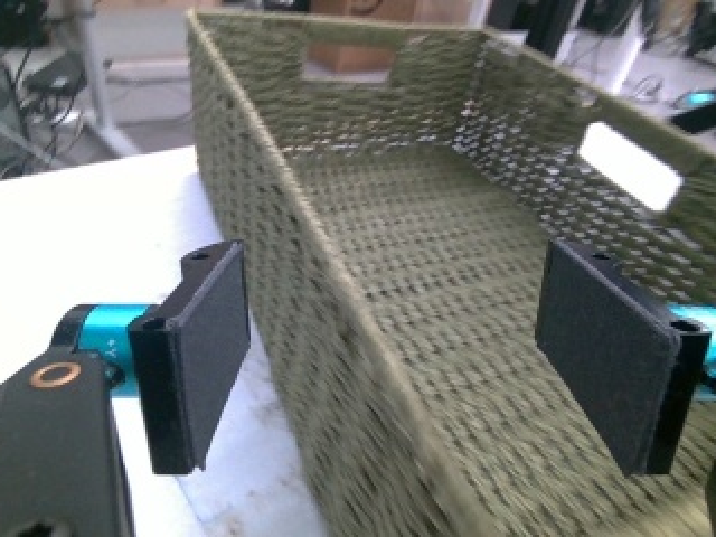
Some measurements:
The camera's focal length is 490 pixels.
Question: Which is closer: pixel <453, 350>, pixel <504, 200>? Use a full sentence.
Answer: Weighing pixel <453, 350> against pixel <504, 200> for camera distance, the nearer is pixel <453, 350>.

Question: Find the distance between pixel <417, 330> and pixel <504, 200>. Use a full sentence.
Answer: The actual distance between pixel <417, 330> and pixel <504, 200> is close to 183 mm.

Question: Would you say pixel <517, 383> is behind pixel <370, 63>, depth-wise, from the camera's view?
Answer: No

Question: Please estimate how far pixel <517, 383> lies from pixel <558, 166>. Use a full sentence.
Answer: Measured in 3D, the distance from pixel <517, 383> to pixel <558, 166> is 193 mm.

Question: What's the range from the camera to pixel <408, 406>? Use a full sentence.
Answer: Looking through the camera, pixel <408, 406> is about 120 mm away.

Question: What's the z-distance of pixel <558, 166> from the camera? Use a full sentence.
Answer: Pixel <558, 166> is at a depth of 381 mm.

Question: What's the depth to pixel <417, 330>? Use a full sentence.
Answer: The distance between the lens and pixel <417, 330> is 292 mm.

